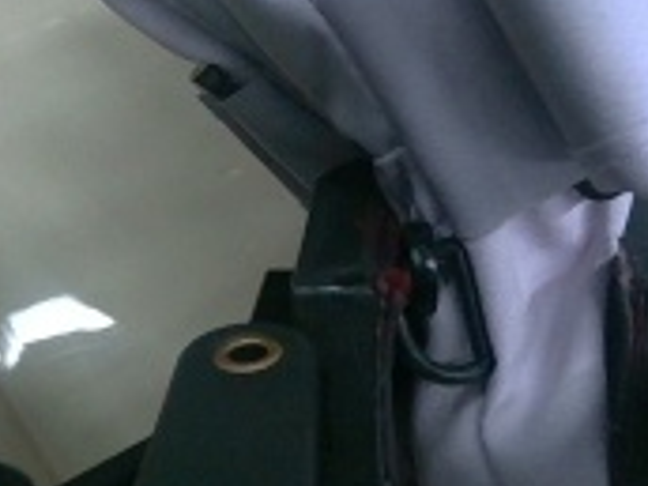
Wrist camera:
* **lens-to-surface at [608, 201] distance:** 8.6 cm
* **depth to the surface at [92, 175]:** 25.7 cm
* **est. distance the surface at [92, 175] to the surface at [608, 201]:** 20.0 cm
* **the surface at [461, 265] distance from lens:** 8.5 cm
